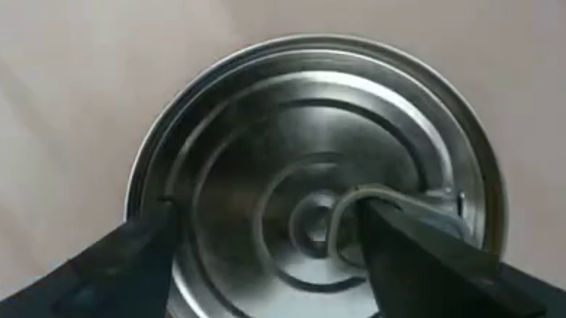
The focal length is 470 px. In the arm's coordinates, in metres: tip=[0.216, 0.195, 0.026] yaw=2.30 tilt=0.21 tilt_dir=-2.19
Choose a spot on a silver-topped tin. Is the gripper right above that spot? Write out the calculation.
Silver-topped tin: at (312, 208)
Going straight down, the gripper lands at: (271, 181)
Offset right in the picture: about 0.012 m
Offset up in the picture: about -0.007 m
Picture right, in the arm's axes = (cos(yaw), sin(yaw)) = (cos(2.30), sin(2.30)) = (-0.666, 0.746)
Picture up, in the arm's axes = (-sin(yaw), cos(yaw)) = (-0.746, -0.666)
Move = offset right * picture right + offset up * picture up = 0.012 * (-0.666, 0.746) + (-0.007) * (-0.746, -0.666) = (-0.003, 0.014) m
New position = tip + move = (0.216, 0.195) + (-0.003, 0.014) = (0.213, 0.209) m
Distance to move = sqrt((-0.003)^2 + 0.014^2) = 0.014 m
Lined up (within 0.02 m)? 0.014 < 0.02, so yes
